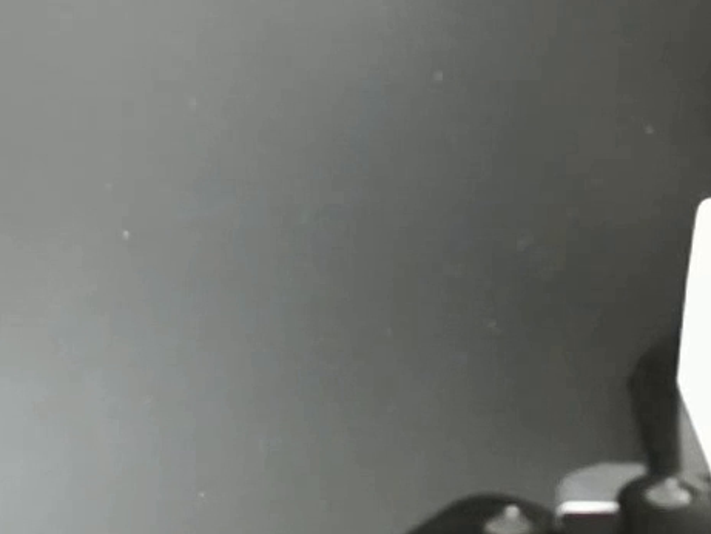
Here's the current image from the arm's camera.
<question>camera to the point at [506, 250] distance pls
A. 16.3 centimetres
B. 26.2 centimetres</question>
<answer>A</answer>
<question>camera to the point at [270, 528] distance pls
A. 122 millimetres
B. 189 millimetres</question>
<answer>B</answer>
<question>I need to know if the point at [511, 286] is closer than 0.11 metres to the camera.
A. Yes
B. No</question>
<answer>B</answer>
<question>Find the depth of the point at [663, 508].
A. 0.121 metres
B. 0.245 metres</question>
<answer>A</answer>
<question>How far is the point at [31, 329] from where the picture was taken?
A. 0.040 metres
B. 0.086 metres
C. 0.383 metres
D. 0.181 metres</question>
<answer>D</answer>
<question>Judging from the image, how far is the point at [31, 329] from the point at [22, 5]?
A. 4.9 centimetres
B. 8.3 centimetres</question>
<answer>A</answer>
